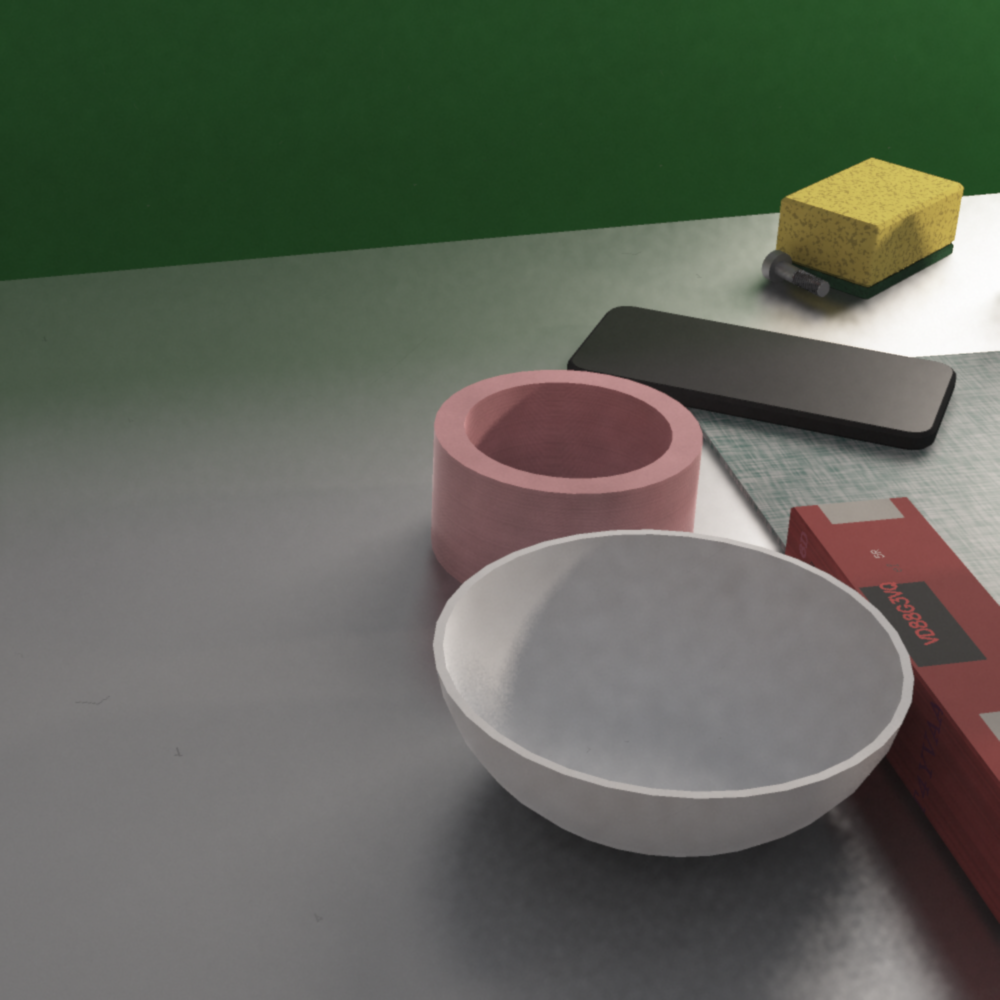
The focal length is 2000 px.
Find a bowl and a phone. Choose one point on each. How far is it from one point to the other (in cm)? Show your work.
Bowl: at (671, 687), depth ≈ 65.8 cm
Phone: at (773, 376), depth ≈ 86.0 cm
Gap in the image plane ≈ 13.0 cm
Depth gap = 86.0 - 65.8 = 20.2 cm
Straight-line distance = sqrt(gap in the image plane^2 + depth gap^2) = sqrt(13.0^2 + 20.2^2) = 24.0 cm
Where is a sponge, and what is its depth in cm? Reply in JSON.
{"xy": [870, 226], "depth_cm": 94.8}
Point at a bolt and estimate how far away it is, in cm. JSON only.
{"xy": [784, 269], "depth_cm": 96.8}
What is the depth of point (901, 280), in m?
0.984
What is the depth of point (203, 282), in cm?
95.0
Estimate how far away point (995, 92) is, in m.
1.221
